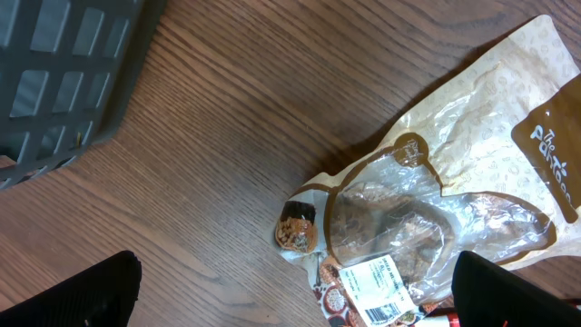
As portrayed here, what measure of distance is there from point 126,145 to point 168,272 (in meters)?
0.122

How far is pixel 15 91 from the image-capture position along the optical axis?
0.134 metres

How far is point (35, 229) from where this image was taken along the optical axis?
0.297 m

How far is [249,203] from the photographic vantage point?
9.59 inches

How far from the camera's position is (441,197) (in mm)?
191

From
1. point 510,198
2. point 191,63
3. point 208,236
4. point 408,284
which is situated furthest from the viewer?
point 208,236

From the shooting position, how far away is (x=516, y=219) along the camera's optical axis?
17.9 cm

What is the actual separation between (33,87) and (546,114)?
0.912 ft

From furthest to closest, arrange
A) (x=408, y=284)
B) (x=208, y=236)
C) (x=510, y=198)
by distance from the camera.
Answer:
(x=208, y=236) → (x=408, y=284) → (x=510, y=198)

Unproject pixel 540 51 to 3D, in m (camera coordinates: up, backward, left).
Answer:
(0.068, -0.176, -0.150)

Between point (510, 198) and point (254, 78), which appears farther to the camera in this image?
point (254, 78)

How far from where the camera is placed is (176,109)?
0.784ft

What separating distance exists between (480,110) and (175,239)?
25.7cm

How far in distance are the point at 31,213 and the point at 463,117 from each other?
0.392m

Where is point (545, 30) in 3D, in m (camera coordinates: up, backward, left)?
(0.081, -0.176, -0.152)

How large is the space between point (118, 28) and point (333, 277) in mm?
219

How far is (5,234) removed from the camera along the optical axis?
30.6cm

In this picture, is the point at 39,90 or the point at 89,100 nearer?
the point at 39,90

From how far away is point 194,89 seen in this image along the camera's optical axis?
0.232 metres

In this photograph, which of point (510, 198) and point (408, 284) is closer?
point (510, 198)

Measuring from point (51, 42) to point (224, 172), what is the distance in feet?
0.445

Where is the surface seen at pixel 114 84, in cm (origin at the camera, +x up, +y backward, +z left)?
(5.9, -21.3, 12.9)

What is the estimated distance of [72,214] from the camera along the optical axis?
284mm
